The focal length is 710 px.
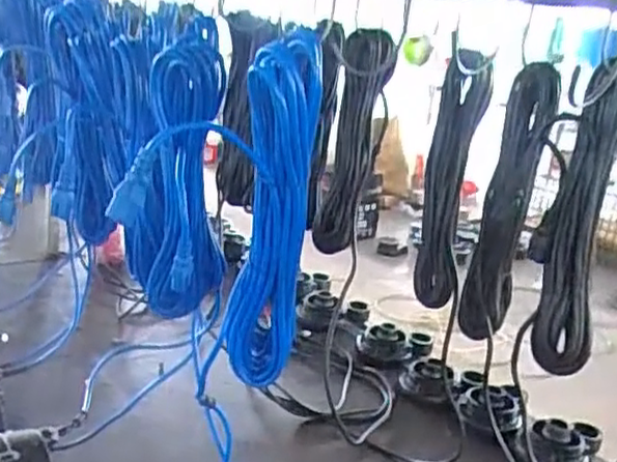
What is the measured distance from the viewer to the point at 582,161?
30.92 inches

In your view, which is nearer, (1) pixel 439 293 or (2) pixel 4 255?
(1) pixel 439 293

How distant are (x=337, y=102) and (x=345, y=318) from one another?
1.954 ft

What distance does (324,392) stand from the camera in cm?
131.0

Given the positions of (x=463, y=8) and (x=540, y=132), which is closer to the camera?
(x=540, y=132)

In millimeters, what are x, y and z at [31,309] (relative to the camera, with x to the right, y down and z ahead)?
(-585, 165, 1487)

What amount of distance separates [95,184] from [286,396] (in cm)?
49.6

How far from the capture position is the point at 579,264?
824 millimetres

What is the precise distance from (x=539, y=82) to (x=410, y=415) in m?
0.705

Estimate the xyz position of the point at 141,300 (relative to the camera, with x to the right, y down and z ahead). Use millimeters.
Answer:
(-371, 156, 1571)

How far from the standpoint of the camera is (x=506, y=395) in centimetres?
128.3

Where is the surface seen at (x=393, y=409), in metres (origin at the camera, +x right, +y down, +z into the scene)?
(0.156, 0.329, 1.314)

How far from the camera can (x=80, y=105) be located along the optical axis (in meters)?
0.998

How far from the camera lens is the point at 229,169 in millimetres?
1248

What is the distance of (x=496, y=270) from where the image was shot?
35.94 inches

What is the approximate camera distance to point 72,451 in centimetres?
108.1

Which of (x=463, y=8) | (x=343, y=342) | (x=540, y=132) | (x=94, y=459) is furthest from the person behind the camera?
(x=343, y=342)

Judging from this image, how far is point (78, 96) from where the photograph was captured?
39.04 inches

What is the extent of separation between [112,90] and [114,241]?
81.7cm

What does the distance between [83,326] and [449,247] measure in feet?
2.708

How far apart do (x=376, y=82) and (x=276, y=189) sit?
1.574 feet

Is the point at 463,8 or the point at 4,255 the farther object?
the point at 4,255

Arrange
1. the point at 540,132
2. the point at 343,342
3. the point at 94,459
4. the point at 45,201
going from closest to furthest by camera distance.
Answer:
the point at 540,132 → the point at 94,459 → the point at 343,342 → the point at 45,201
